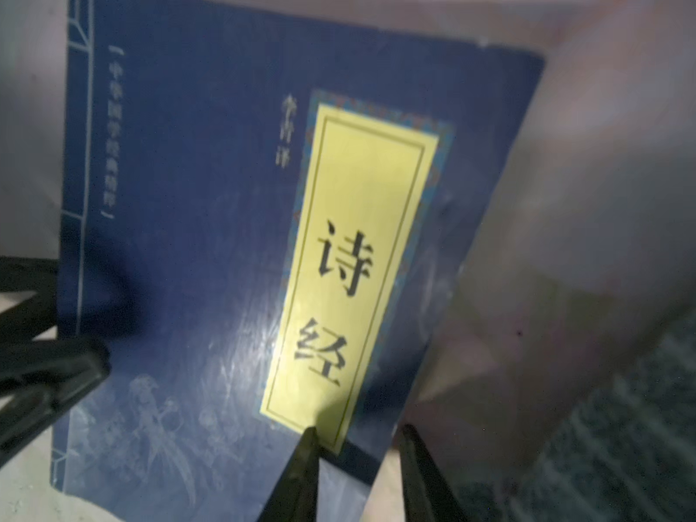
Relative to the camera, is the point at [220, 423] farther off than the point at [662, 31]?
yes
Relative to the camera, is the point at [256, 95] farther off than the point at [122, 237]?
no
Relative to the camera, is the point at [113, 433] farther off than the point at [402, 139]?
yes
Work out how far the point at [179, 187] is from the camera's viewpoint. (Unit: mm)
88
